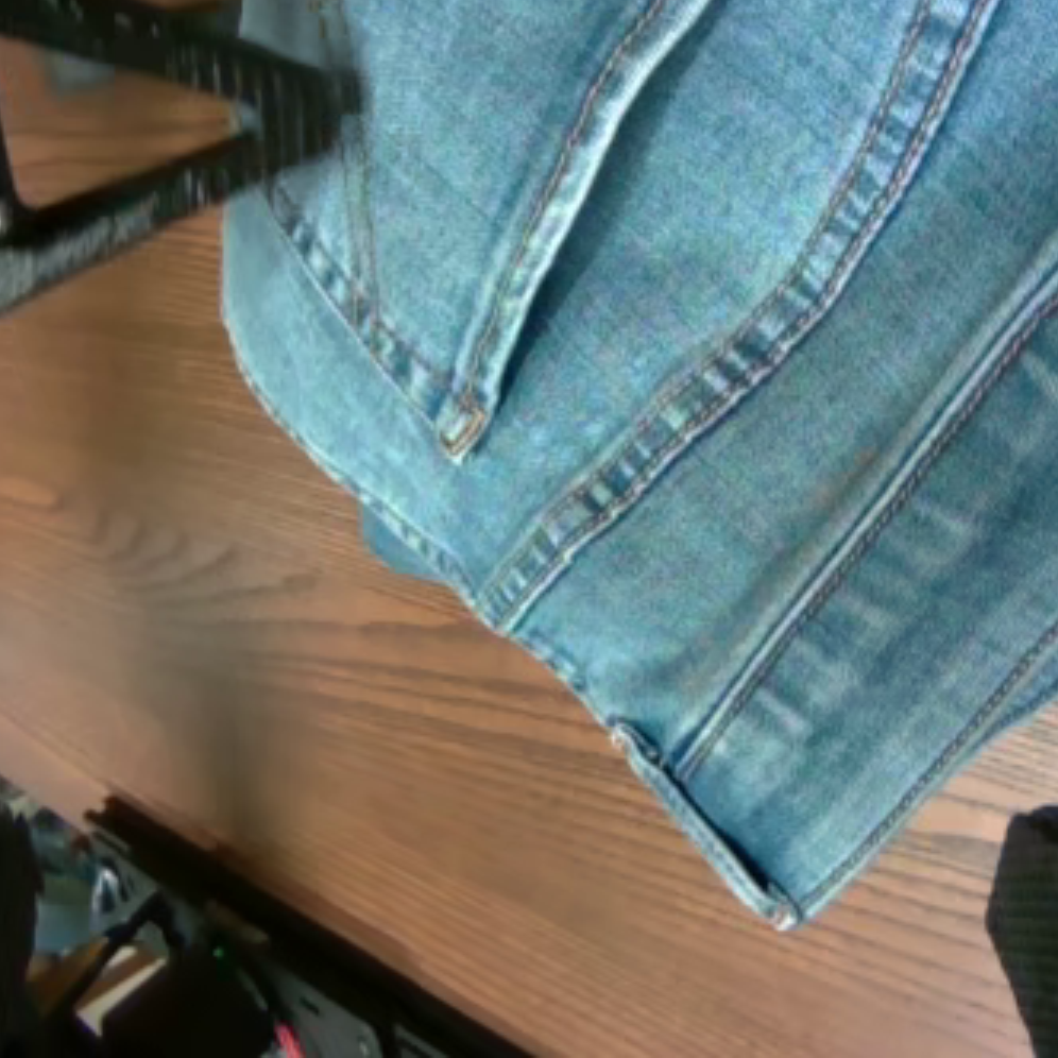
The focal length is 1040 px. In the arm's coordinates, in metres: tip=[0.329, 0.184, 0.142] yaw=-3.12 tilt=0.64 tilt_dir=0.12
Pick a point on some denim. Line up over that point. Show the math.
Denim: at (874, 266)
Going straight down, the gripper lands at: (952, 398)
Gap right in the picture ≈ -0.020 m
Gap up in the picture ≈ 0.020 m
Picture right, in the arm's axes = (cos(yaw), sin(yaw)) = (cos(-3.12), sin(-3.12)) = (-1.000, -0.022)
Picture up, in the arm's axes = (-sin(yaw), cos(yaw)) = (0.022, -1.000)
Move = gap right · picture right + gap up · picture up = -0.020 · (-1.000, -0.022) + 0.020 · (0.022, -1.000) = (0.020, -0.020) m
New position = tip + move = (0.329, 0.184) + (0.020, -0.020) = (0.349, 0.164) m
Distance to move = √(0.020² + (-0.020)²) = 0.028 m
Lined up before the move (within 0.02 m)? 0.028 ≥ 0.02, so no
